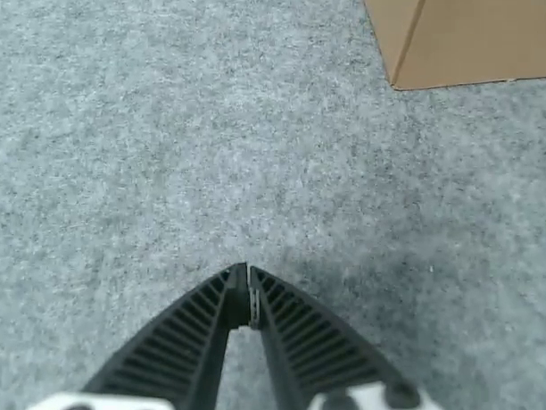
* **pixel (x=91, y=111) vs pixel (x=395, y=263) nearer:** Pixel (x=395, y=263).
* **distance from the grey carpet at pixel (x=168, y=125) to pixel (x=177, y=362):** 15.4 cm.
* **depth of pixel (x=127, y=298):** 17.6 cm.
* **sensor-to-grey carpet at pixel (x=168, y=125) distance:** 21.6 cm.
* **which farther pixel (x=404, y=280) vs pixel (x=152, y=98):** Pixel (x=152, y=98).
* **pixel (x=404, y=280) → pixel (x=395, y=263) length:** 0.8 cm.
